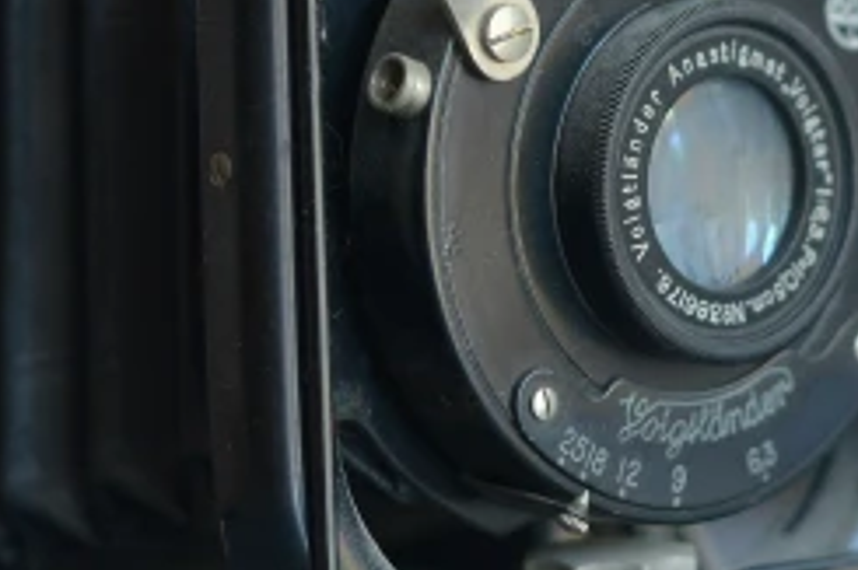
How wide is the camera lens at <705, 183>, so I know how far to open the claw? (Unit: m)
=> I'd say 0.029 m.
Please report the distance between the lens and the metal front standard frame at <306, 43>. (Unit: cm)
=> It's about 55.3 cm away.
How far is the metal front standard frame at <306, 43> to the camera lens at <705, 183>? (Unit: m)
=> I'd say 0.036 m.
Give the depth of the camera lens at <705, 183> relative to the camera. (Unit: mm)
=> Depth: 564 mm.
